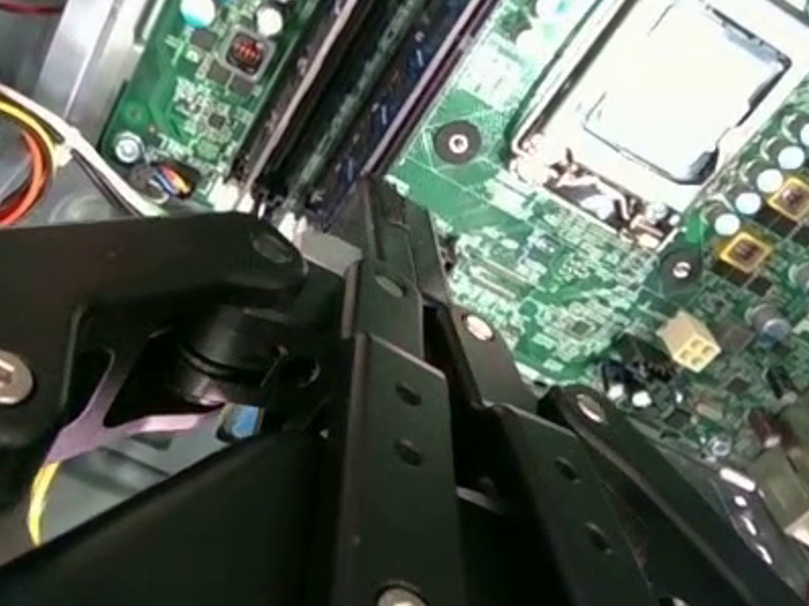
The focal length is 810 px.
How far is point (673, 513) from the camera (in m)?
0.107
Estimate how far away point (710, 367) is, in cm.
24.4
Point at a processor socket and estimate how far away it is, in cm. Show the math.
Pixel: (692, 53)
Edges: (578, 31), (758, 130)
Size in pixels = sqrt((758 - 578)^2 + (130 - 31)^2) = 205 px
Physical size ≈ 5.2 cm
Distance from the camera = focal length * physical size / size in pixels = 810 * 5.2 / 205 = 20.5 cm
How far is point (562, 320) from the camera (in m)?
0.237
